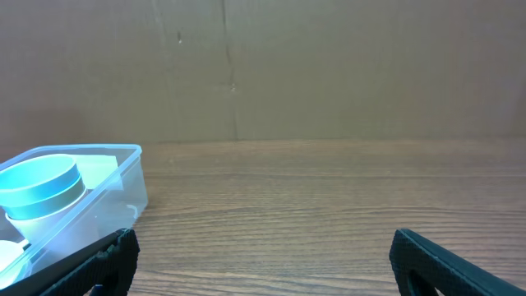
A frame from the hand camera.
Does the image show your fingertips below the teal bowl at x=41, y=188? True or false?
True.
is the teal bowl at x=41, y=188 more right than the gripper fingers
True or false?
False.
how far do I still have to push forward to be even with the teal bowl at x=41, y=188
15.8 centimeters.
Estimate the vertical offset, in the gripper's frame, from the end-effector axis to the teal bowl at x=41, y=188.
8.2 centimeters down.
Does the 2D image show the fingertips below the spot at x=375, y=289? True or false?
False.
